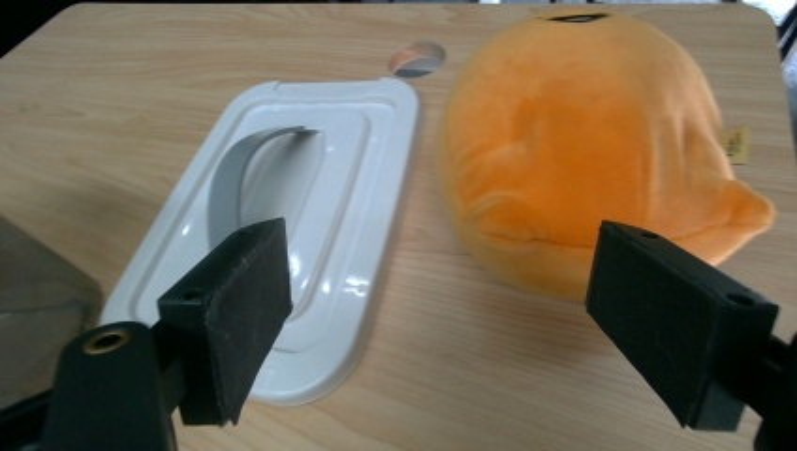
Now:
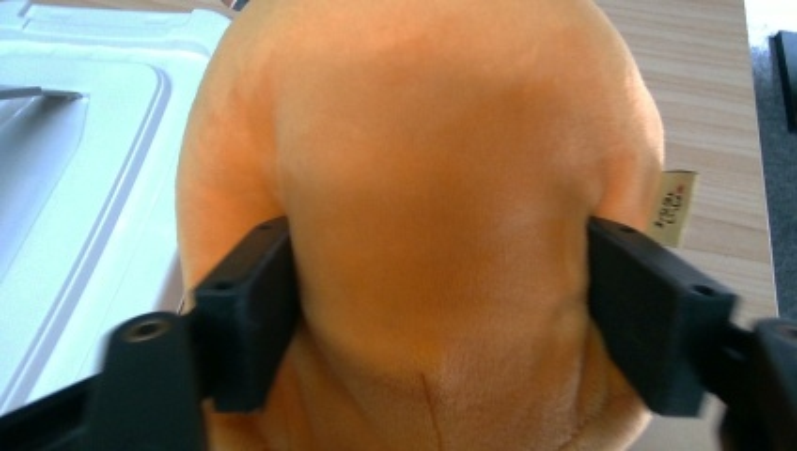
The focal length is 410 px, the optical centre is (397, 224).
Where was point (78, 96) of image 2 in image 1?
[315, 132]
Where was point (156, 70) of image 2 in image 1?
[361, 114]
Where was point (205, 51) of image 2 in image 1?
[390, 101]
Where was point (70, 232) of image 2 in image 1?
[325, 206]
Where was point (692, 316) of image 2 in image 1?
on the gripper
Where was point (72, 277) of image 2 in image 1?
[330, 229]
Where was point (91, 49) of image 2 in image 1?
[318, 105]
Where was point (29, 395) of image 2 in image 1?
[317, 289]
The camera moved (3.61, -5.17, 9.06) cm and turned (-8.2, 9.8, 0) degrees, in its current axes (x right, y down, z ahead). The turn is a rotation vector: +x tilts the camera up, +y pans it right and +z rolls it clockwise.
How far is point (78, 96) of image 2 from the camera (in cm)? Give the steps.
In image 1: (315, 132)
Lens distortion: small
Without the rotation = (315, 132) rotated by (8.2, -9.8, 0) degrees = (233, 61)
Parallax in x = 233 - 78 = 155 px
Pixels from centre = 233 - 397 = -164 px
Depth = (focal length × move right - pixels from centre × move ahead) / parallax = (410 × 3.61 - (-164) × 9.06) / 155 = (1480.1 - (-1485.84)) / 155 = 2965.94 / 155 = 19.1 cm
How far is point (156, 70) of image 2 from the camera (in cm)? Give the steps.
In image 1: (361, 114)
Lens distortion: small
Without the rotation = (361, 114) rotated by (8.2, -9.8, 0) degrees = (285, 43)
Parallax in x = 285 - 156 = 129 px
Pixels from centre = 285 - 397 = -112 px
Depth = (focal length × move right - pixels from centre × move ahead) / parallax = (410 × 3.61 - (-112) × 9.06) / 129 = (1480.1 - (-1014.72)) / 129 = 2494.82 / 129 = 19.3 cm
